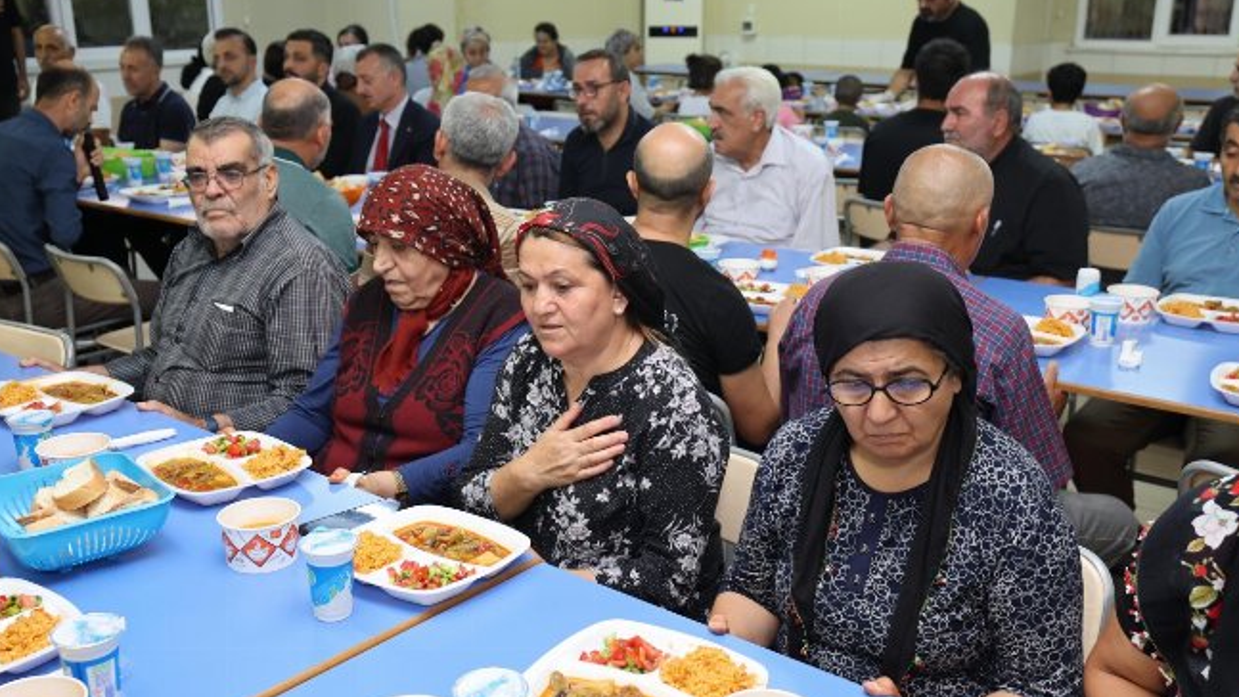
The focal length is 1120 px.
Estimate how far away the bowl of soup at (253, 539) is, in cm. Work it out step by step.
Edge pixels: (217, 522), (300, 522)
Real size ≈ 14.8 cm
Apparent size = 300 - 217 = 83 px
Distance from the camera = focal length · real size / apparent size = 1120 · 14.8 / 83 = 199.7 cm
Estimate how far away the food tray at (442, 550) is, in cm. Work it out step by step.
Edge pixels: (354, 551), (529, 551)
Real size ≈ 31.6 cm
Apparent size = 529 - 354 = 175 px
Distance from the camera = focal length · real size / apparent size = 1120 · 31.6 / 175 = 202.2 cm
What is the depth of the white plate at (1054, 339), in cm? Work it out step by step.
Edge pixels: (1030, 335), (1086, 335)
Real size ≈ 16.1 cm
Apparent size = 1086 - 1030 = 56 px
Distance from the camera = focal length · real size / apparent size = 1120 · 16.1 / 56 = 322.0 cm
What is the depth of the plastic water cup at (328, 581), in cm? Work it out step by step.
Edge pixels: (328, 529), (328, 622)
Real size ≈ 15.2 cm
Apparent size = 622 - 529 = 93 px
Distance from the camera = focal length · real size / apparent size = 1120 · 15.2 / 93 = 183.1 cm
